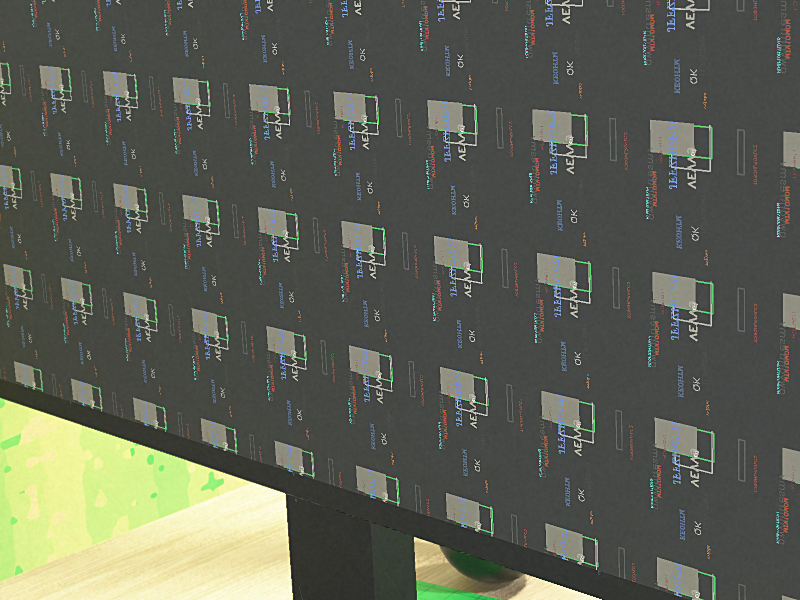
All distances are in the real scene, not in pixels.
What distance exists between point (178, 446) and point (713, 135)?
347 mm

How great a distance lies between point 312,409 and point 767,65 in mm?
274

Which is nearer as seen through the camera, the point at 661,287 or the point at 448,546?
the point at 661,287

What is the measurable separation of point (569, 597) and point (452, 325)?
14.23 inches

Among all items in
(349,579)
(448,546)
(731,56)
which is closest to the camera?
(731,56)

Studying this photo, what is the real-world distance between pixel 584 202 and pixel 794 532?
13.2cm

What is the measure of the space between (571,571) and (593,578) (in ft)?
0.034

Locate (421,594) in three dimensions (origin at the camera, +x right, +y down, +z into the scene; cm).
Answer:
(1.2, 16.7, 99.9)

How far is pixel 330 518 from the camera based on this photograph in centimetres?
76.4

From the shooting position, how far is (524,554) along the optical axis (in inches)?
26.32

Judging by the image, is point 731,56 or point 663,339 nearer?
point 731,56

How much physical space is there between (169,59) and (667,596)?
12.48 inches

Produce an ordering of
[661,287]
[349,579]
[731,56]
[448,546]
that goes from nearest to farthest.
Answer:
[731,56] < [661,287] < [448,546] < [349,579]

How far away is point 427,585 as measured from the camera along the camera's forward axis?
3.315ft

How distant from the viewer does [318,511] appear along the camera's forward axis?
2.524 feet

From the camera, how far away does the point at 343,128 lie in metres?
0.690

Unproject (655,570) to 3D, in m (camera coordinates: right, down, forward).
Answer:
(0.090, 0.095, 0.622)

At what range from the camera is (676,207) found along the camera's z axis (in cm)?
58.2

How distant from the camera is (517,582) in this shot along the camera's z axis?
1010mm

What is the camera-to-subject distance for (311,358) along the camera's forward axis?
0.735 m

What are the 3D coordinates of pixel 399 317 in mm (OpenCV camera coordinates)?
(0, 7, 690)

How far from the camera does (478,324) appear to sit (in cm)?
66.0

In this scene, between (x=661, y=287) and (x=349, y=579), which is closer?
(x=661, y=287)
